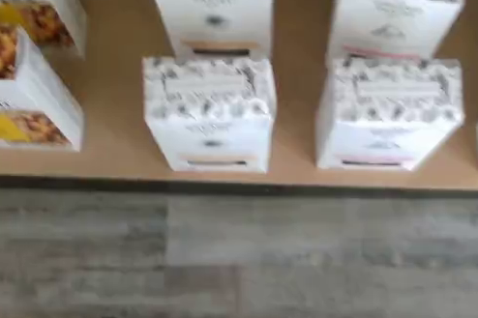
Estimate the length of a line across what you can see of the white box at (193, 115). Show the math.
Actual size ≈ 12.4 cm
Edge pixels: (145, 115), (275, 115)
Apparent size = 275 − 145 = 130 px
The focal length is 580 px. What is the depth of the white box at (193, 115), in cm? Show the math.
Depth = focal length × actual size ÷ apparent size = 580 × 12.4 ÷ 130 = 55.3 cm
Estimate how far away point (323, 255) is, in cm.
78.3
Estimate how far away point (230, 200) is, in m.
0.80
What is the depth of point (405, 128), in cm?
56.9
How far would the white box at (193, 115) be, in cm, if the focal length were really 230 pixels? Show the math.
Depth = focal length × actual size ÷ apparent size = 230 × 12.4 ÷ 130 = 21.9 cm
